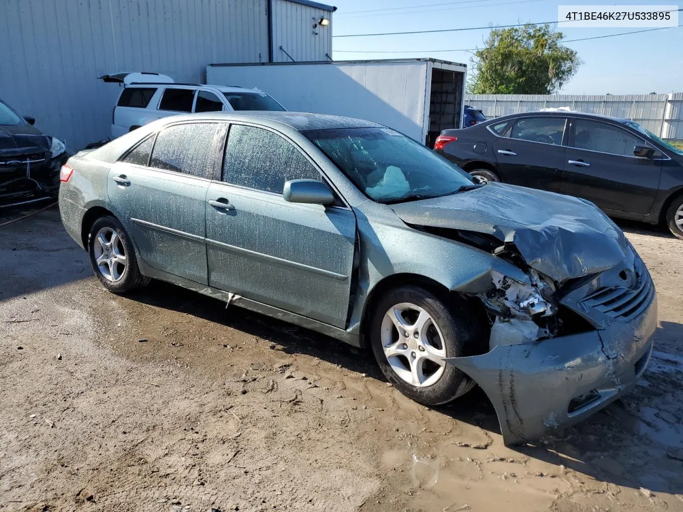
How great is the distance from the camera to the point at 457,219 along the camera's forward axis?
3.15 meters

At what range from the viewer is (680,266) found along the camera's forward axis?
20.2ft

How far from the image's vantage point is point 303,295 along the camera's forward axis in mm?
3660

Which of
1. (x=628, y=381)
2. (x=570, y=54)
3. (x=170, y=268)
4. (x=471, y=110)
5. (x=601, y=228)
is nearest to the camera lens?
(x=628, y=381)

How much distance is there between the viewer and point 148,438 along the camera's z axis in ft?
9.86

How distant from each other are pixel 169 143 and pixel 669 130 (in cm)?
2682

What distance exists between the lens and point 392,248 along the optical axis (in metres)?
3.22

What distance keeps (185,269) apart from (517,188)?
2701 millimetres

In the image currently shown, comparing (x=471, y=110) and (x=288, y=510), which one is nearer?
(x=288, y=510)

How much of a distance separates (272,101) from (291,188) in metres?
8.50

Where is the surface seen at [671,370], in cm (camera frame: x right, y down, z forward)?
(228, 79, 377)

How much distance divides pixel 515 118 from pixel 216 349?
21.2ft

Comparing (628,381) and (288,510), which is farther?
(628,381)

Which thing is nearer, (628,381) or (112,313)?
(628,381)

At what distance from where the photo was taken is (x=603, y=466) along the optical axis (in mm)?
2807

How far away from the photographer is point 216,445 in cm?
296

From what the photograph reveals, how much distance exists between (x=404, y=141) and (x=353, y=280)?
63.3 inches

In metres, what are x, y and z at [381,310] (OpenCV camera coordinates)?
(0.24, 0.33, 3.35)

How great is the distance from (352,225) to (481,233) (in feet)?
2.57

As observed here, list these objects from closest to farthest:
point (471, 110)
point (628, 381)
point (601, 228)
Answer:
point (628, 381), point (601, 228), point (471, 110)

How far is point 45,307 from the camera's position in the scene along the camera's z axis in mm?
4828

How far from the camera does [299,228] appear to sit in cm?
358

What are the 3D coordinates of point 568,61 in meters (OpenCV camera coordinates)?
(18.43, -15.83, 44.41)
